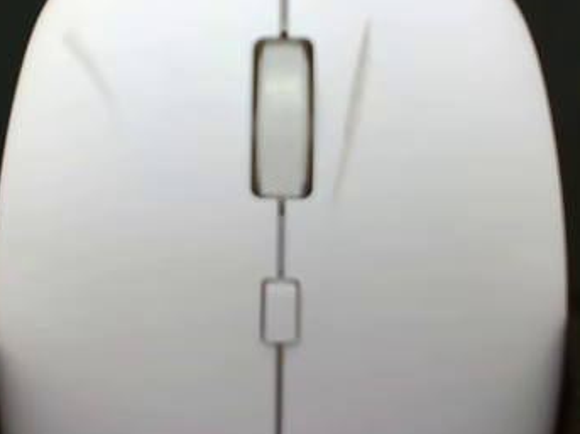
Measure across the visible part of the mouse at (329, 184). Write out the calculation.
Actual size ≈ 5.8 cm
Edges: (0, 184), (558, 184)
Apparent size = 558 − 0 = 558 px
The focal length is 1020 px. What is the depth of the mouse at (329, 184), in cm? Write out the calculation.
Distance = focal length × actual size ÷ apparent size = 1020 × 5.8 ÷ 558 = 10.6 cm
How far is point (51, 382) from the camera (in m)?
0.102
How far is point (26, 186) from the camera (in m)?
0.107
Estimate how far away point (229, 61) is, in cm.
10.5
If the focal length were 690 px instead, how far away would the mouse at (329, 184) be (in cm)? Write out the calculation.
Distance = focal length × actual size ÷ apparent size = 690 × 5.8 ÷ 558 = 7.2 cm
